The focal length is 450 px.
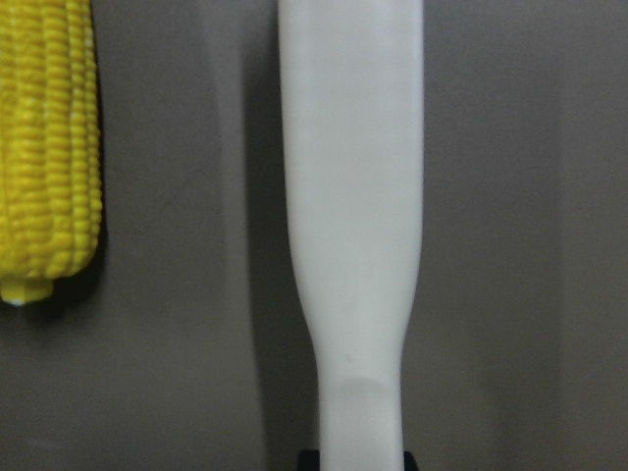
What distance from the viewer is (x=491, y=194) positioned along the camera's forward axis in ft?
0.68

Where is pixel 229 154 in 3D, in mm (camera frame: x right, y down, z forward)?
(-37, -34, 196)

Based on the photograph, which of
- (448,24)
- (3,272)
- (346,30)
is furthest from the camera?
(448,24)

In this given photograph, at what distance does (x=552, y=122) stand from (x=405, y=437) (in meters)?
0.16

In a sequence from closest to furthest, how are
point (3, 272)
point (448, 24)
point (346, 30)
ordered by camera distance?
point (346, 30) → point (3, 272) → point (448, 24)

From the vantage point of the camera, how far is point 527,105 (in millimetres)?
202

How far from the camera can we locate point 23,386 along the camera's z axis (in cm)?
20.3

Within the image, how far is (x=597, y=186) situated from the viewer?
210 mm

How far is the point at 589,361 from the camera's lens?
0.723 ft

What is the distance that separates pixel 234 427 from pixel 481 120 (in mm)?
181

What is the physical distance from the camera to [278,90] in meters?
0.19

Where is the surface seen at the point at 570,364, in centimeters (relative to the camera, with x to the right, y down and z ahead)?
(12.4, 6.3, 22.0)

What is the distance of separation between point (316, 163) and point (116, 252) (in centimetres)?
12.3

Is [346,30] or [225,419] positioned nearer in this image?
[346,30]

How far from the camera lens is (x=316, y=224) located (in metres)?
0.12

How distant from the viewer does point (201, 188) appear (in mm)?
197

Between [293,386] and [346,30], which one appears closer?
[346,30]

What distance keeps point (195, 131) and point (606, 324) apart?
8.36 inches

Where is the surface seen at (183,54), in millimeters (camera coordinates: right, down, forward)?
(-55, -75, 190)

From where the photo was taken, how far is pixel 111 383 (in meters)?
0.21

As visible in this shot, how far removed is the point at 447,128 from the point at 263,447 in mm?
171

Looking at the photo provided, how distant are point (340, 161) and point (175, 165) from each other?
10.5cm

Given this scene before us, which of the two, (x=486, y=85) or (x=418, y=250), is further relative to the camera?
(x=486, y=85)
